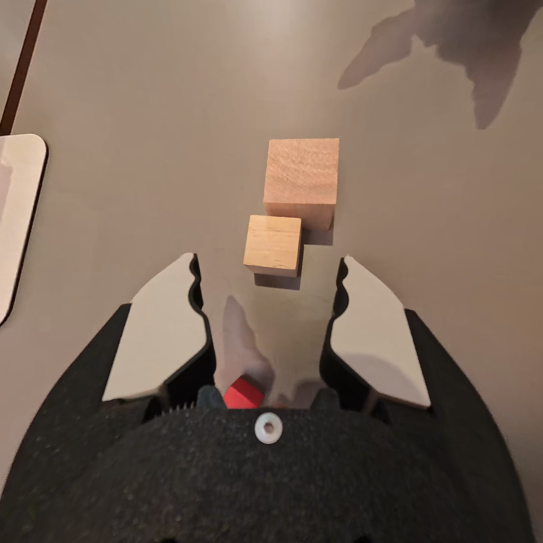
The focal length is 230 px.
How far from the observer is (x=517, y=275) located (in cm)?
17.5

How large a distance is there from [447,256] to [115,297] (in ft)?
0.966

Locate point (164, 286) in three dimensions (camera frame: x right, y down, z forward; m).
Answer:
(-0.045, 0.006, 0.096)

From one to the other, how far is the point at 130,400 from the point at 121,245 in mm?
211

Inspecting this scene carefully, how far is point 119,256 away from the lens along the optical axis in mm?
224

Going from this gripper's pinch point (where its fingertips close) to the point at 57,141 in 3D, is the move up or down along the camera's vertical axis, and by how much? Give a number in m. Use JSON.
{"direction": "up", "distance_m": 0.140}

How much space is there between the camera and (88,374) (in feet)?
0.205

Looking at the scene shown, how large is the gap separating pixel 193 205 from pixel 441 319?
0.237 meters

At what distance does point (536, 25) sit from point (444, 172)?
172 millimetres

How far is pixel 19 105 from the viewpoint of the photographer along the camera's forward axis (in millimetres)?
282

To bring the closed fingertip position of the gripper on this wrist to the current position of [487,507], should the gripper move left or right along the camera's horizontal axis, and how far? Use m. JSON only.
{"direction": "right", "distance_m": 0.041}

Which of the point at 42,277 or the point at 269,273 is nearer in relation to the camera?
the point at 269,273

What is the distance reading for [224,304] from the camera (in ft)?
0.660

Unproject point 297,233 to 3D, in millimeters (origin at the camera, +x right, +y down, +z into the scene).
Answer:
(19, -27, 164)

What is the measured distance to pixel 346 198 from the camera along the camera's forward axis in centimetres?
20.5

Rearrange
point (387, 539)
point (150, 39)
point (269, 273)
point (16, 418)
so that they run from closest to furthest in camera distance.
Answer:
1. point (387, 539)
2. point (269, 273)
3. point (16, 418)
4. point (150, 39)

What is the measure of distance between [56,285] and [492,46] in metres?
0.477

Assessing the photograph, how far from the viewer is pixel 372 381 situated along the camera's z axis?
0.207ft

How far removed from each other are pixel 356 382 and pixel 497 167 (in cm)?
24.1

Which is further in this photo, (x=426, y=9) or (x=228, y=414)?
(x=426, y=9)

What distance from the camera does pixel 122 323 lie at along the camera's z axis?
0.256 feet

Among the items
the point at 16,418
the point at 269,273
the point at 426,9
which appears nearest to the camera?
the point at 269,273

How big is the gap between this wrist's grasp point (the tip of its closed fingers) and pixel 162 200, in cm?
15.2

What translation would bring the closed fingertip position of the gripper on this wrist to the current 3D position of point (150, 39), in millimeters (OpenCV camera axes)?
(-144, -269, 130)

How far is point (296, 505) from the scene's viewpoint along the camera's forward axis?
0.130 feet

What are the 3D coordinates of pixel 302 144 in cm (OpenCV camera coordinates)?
(2.2, -9.2, 16.4)

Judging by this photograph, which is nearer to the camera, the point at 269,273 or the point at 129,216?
the point at 269,273
